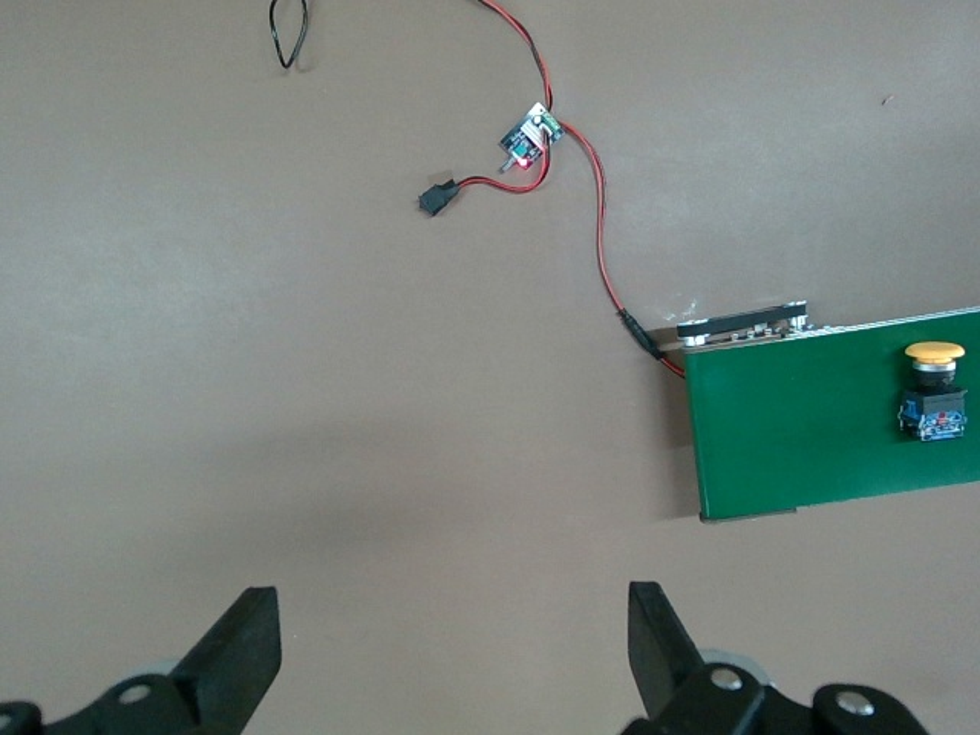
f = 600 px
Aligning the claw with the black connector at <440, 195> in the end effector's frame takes 4 cm left and 19 cm up.
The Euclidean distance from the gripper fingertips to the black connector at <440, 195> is 45 cm.
